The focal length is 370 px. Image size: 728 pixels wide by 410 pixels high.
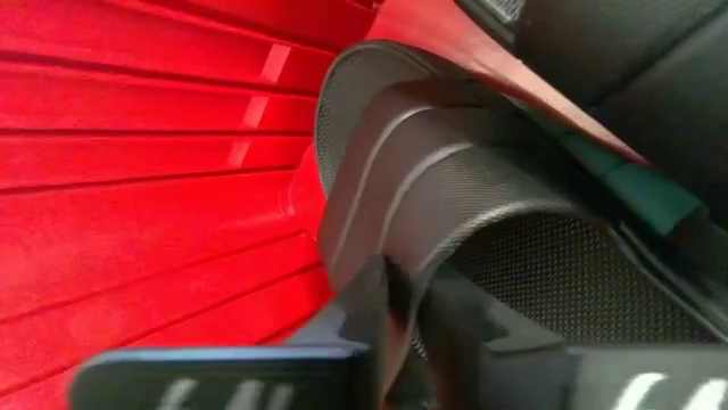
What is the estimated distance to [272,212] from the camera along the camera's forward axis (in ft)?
0.88

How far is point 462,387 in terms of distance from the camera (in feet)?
0.23

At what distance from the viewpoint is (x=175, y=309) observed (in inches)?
7.49

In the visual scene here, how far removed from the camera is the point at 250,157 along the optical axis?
23.6 cm

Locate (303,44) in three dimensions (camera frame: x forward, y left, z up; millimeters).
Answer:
(200, 38, 88)

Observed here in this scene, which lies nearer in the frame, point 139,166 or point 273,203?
point 139,166

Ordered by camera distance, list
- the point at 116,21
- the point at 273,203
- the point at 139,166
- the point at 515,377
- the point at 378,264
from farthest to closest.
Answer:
the point at 273,203
the point at 139,166
the point at 116,21
the point at 378,264
the point at 515,377

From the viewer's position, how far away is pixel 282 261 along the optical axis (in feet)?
0.82

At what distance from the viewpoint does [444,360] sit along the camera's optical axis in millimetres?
79

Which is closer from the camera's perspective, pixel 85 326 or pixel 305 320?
pixel 85 326

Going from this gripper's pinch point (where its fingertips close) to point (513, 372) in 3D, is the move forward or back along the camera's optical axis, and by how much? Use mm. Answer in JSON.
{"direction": "back", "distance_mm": 60}

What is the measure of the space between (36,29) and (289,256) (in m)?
0.17

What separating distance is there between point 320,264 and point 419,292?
18.5 centimetres

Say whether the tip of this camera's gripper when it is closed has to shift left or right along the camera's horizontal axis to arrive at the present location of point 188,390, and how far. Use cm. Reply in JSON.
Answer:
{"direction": "left", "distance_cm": 2.8}

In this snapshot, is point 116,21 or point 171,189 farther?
point 171,189

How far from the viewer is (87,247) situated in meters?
0.18

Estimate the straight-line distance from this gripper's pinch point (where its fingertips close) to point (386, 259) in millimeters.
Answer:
8

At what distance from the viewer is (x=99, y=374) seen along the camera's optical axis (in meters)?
0.03

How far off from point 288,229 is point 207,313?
0.291 feet

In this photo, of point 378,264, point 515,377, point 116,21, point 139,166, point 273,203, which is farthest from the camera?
point 273,203

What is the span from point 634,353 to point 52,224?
8.64 inches

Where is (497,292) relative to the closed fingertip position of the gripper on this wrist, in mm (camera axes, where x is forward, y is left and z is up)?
(17, -33, -11)

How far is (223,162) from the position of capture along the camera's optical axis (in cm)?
22.3

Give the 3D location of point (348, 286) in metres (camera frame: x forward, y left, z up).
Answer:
(0.080, 0.005, -0.018)

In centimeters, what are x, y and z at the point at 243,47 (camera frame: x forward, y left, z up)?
(17.8, 6.3, 7.8)

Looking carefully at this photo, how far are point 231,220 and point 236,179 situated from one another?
27 mm
